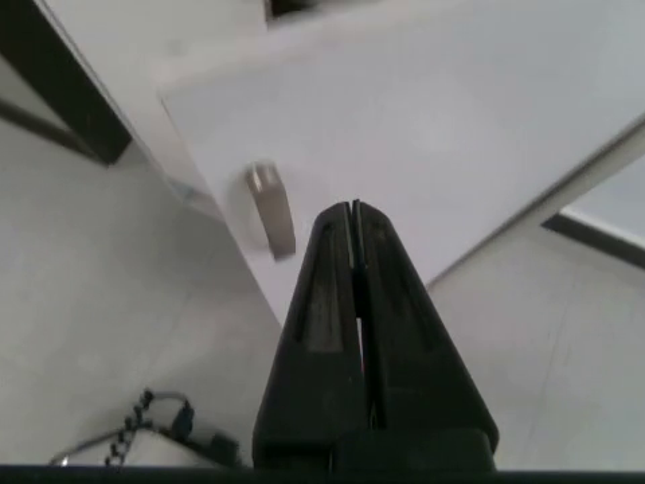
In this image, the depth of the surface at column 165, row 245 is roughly 1034 millimeters.
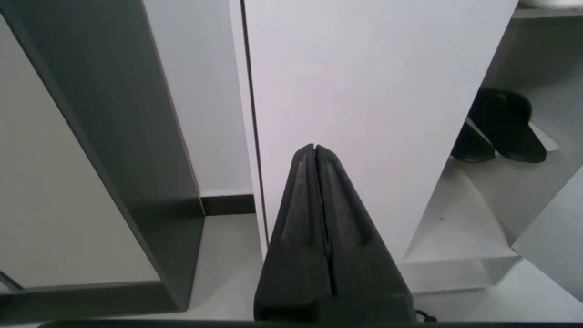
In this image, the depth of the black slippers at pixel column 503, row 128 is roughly 540 millimeters.
